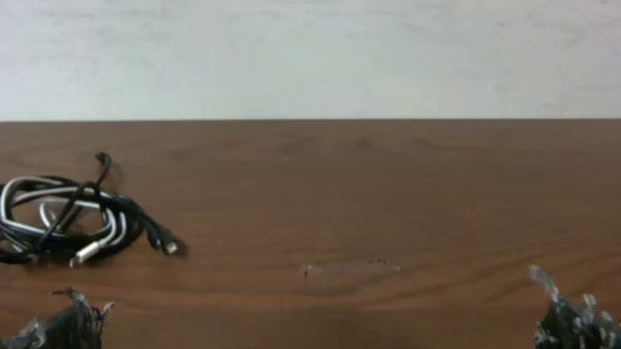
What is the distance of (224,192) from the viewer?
458 mm

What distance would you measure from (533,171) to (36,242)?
19.71 inches

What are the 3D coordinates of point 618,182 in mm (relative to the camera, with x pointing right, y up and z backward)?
(342, -9, -490)

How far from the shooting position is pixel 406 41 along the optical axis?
1.908 ft

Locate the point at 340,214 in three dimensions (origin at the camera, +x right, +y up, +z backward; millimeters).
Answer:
(29, -38, -429)

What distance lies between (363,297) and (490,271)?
111 mm

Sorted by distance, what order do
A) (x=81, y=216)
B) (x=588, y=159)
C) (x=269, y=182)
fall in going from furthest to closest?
(x=588, y=159)
(x=269, y=182)
(x=81, y=216)

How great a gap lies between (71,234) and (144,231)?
0.195 feet

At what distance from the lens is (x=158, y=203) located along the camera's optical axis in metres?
0.440

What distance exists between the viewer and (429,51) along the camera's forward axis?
23.19 inches

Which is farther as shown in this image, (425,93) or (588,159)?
(425,93)

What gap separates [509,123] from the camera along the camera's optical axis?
630 millimetres

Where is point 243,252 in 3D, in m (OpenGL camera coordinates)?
(-0.057, -0.067, -0.377)

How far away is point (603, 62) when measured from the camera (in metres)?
0.605

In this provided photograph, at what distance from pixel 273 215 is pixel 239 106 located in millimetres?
240

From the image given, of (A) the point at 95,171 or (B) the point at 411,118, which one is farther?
(B) the point at 411,118

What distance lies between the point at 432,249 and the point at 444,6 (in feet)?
1.100

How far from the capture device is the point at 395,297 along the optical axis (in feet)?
1.097

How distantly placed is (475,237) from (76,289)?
335mm

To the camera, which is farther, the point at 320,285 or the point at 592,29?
the point at 592,29

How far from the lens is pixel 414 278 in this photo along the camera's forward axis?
1.158 feet

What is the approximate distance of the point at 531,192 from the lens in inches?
18.46

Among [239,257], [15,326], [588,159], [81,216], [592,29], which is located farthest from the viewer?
[592,29]
